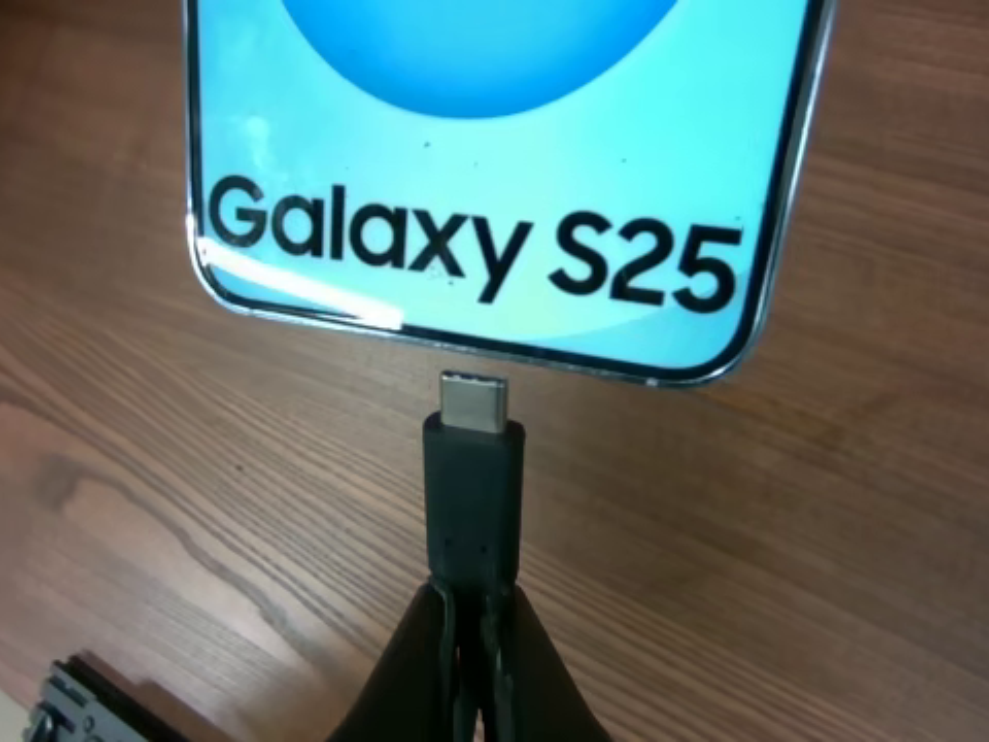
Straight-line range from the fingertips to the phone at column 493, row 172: 0.060 m.
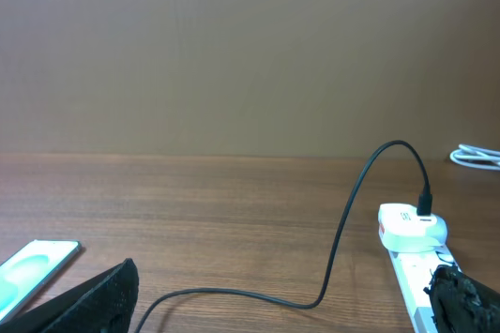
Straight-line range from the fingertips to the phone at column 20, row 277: 0.381 m.
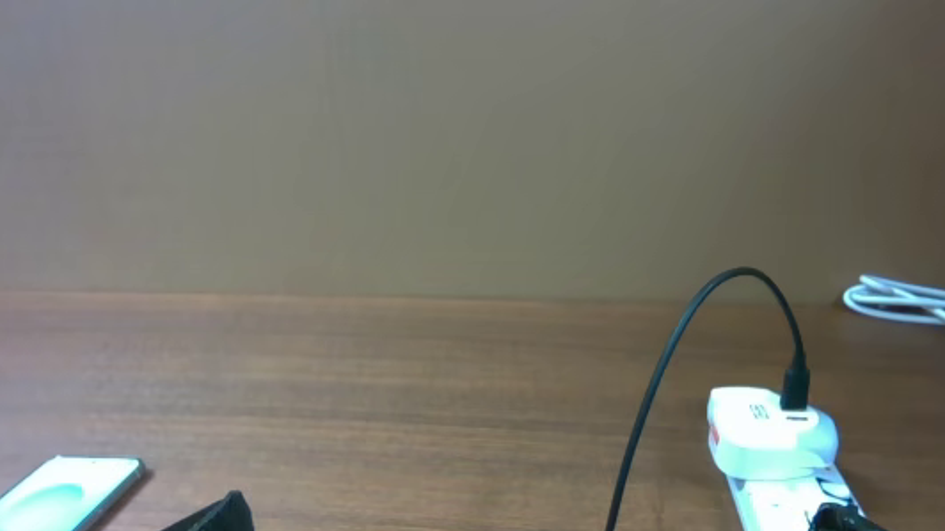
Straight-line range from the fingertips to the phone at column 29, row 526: 0.381 m.
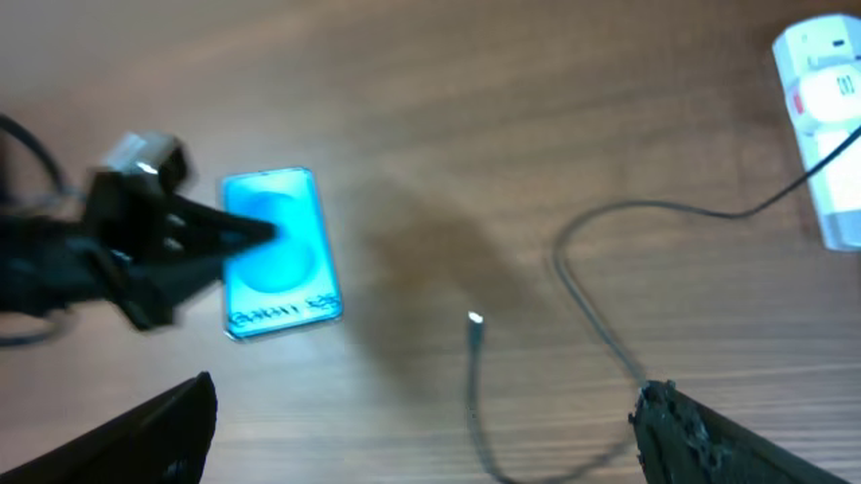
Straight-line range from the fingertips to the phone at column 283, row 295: 0.208 m.
